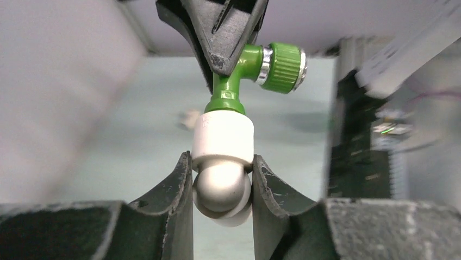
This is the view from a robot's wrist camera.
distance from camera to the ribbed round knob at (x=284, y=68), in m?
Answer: 0.18 m
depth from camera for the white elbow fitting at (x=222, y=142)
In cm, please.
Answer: 13 cm
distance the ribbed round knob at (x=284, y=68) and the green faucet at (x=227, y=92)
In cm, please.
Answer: 6 cm
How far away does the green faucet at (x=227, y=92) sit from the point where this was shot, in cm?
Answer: 15 cm
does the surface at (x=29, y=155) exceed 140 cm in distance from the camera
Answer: no
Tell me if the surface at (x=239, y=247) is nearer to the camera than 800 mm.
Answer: yes
